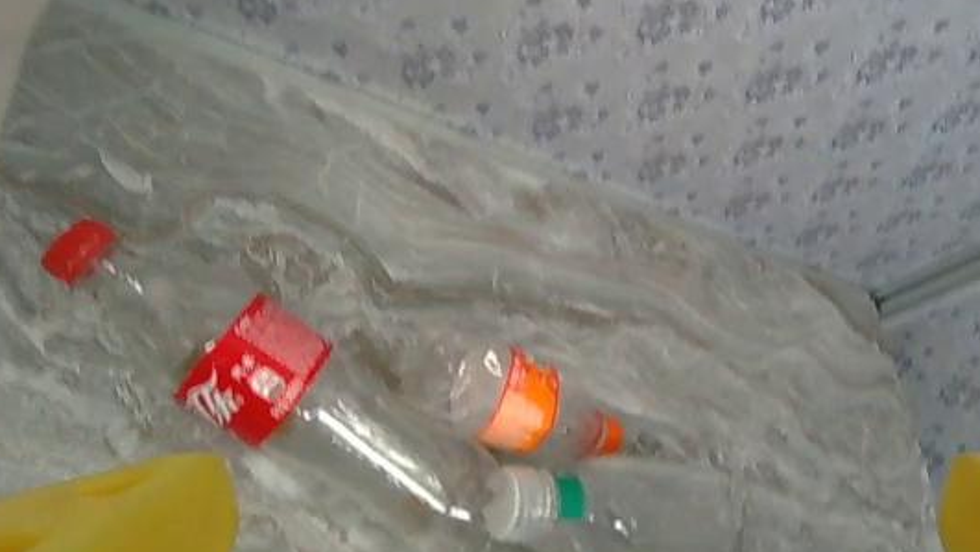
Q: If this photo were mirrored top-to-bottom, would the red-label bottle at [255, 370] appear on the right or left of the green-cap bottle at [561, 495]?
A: Left.
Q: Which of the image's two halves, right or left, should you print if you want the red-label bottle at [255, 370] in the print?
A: Left.
